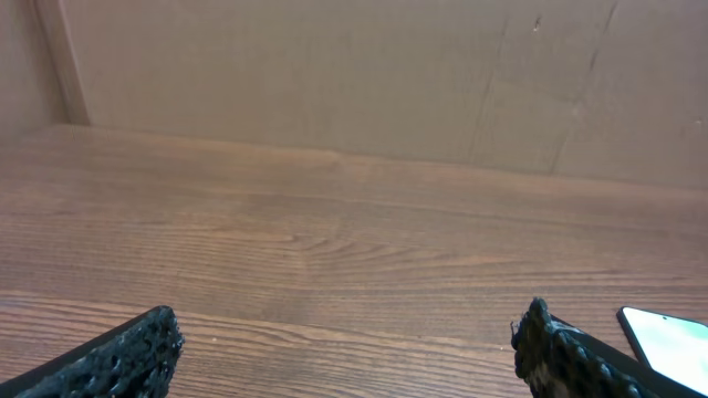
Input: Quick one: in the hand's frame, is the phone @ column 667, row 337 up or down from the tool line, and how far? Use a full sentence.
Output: For the arm to point straight at the phone @ column 667, row 337, its up/down shift in gripper coordinates is 17.1 centimeters down.
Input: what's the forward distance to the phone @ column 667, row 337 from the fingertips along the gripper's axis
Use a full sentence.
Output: The approach depth from the fingertips to the phone @ column 667, row 337 is about 15.4 centimeters.
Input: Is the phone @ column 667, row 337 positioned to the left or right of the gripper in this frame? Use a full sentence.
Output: In the photo, the phone @ column 667, row 337 is found to the right of the gripper.
